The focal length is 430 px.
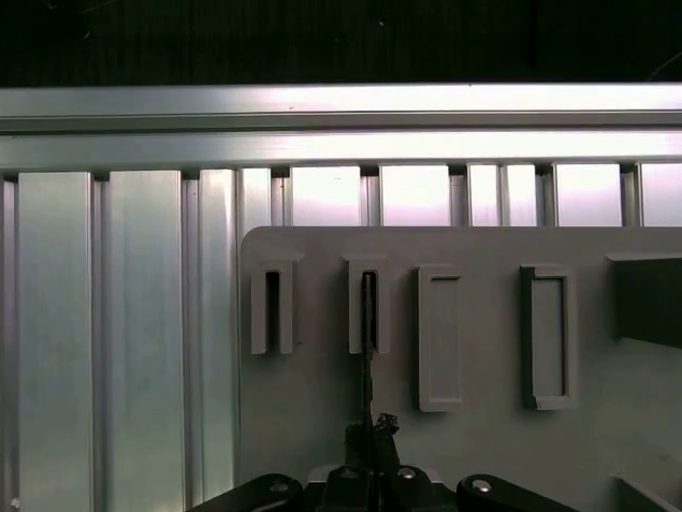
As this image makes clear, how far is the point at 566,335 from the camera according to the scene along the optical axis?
6.75 inches

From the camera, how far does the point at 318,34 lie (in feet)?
3.335

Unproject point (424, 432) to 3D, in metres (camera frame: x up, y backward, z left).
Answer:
(-0.075, -0.180, -0.036)

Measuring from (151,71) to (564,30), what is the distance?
0.991 meters

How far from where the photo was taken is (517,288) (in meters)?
0.183

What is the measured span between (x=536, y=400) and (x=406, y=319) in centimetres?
6.1

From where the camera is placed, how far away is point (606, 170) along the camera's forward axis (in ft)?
0.635

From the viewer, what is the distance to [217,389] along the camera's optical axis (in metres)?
0.183

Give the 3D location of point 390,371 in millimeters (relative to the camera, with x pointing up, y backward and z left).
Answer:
(-49, -180, -21)

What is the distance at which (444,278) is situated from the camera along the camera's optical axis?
17.3cm

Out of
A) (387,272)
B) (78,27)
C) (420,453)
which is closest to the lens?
(387,272)

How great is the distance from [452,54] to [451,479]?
3.414ft

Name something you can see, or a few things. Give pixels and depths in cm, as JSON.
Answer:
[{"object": "narrow slot block", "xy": [366, 280], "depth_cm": 15.9}, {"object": "like slot block", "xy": [272, 311], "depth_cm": 16.2}]

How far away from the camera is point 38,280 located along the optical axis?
182 millimetres

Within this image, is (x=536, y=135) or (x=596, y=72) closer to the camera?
(x=536, y=135)

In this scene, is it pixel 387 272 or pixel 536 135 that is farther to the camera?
pixel 536 135

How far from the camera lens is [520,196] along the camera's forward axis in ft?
0.629

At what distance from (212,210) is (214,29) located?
99.6 centimetres
